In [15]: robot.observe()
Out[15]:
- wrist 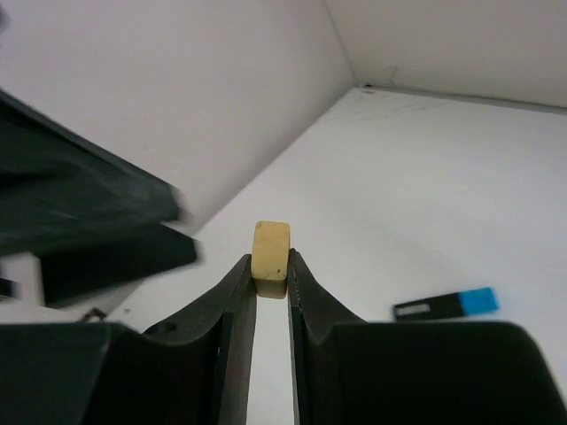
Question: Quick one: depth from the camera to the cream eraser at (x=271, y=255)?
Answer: 12.7 cm

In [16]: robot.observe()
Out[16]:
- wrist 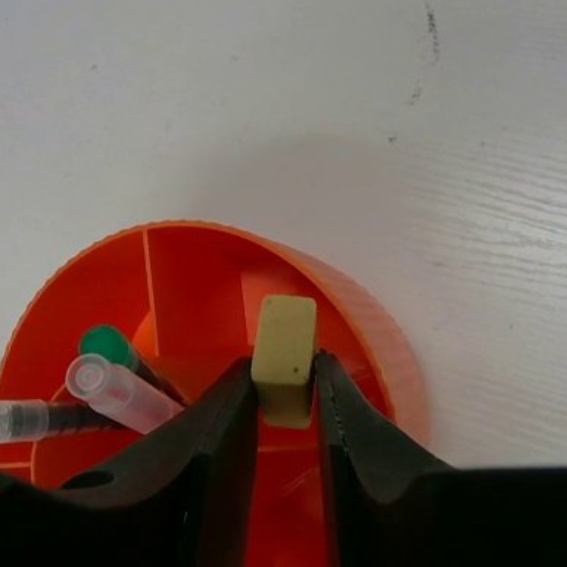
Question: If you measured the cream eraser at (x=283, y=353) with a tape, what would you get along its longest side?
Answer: 3.2 cm

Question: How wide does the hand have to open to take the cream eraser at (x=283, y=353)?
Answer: 1.4 cm

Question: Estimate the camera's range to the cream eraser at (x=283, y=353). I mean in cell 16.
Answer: 13.1 cm

